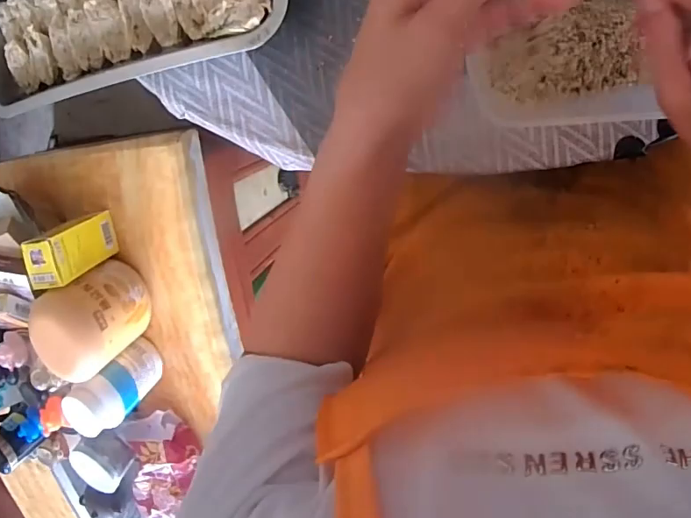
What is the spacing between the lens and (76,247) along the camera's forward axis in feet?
1.883

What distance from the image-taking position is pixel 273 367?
0.337 m

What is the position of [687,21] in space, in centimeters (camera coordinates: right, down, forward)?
(16.0, -11.3, 20.0)

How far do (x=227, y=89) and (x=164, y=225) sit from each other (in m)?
0.277

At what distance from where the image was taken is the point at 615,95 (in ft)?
1.124

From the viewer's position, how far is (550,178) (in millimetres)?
407

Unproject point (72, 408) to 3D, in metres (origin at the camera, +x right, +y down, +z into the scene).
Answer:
(-0.338, 0.185, 0.577)

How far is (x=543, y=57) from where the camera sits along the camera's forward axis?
322 millimetres

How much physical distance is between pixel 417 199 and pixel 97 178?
0.435 m

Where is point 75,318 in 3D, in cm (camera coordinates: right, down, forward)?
(-30.9, 7.4, 55.4)

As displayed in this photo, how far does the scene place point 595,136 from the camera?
1.203ft

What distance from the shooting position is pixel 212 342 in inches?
26.80

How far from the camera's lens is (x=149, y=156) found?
611 mm

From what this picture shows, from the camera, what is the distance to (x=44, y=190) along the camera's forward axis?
651 mm
